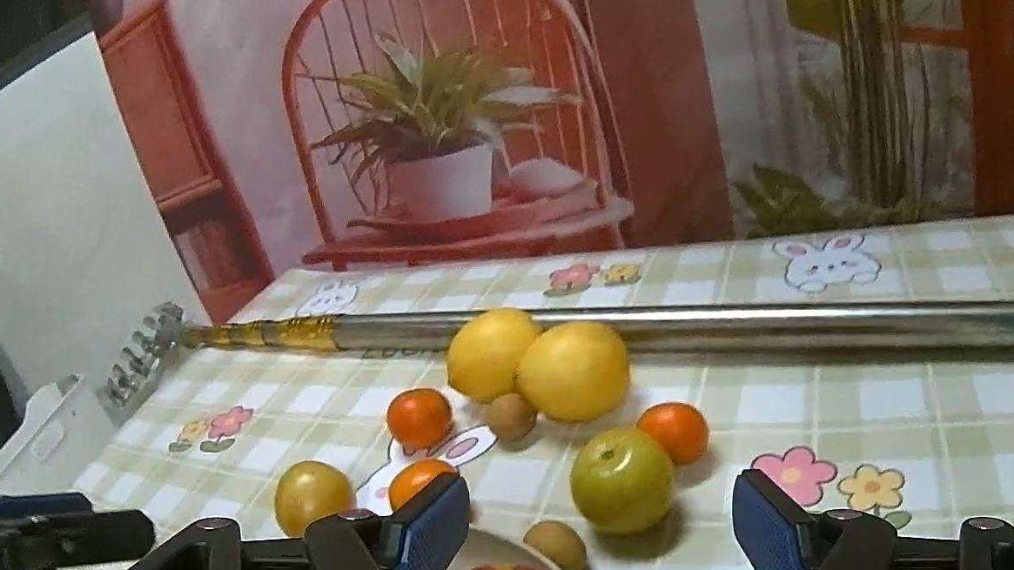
Width-wise, the yellow-green fruit at (575, 372) comes in at 6 cm.
The depth of the yellow-green fruit at (575, 372) is 34 cm.
